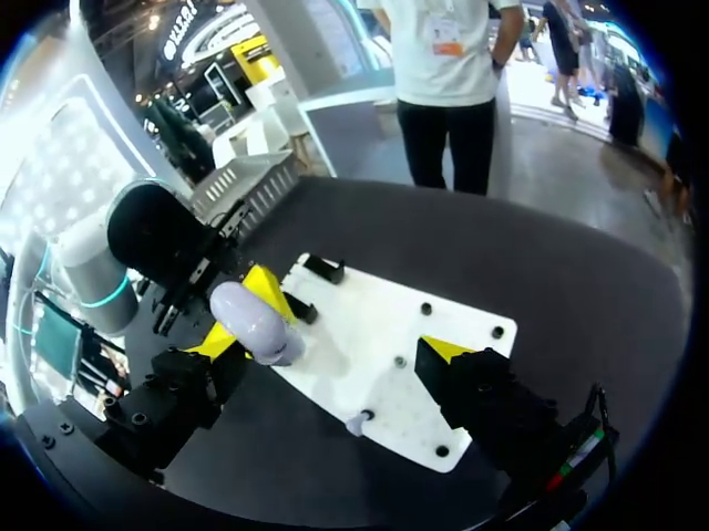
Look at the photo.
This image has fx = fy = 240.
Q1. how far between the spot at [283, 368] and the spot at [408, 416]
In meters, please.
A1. 0.152 m

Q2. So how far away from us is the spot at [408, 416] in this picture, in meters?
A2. 0.170 m

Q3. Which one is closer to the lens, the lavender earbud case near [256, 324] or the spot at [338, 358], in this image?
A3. the lavender earbud case near [256, 324]

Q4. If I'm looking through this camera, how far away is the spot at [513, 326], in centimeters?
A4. 17.6 cm

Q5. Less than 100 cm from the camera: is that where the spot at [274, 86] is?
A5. no

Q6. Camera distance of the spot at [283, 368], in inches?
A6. 9.8 in

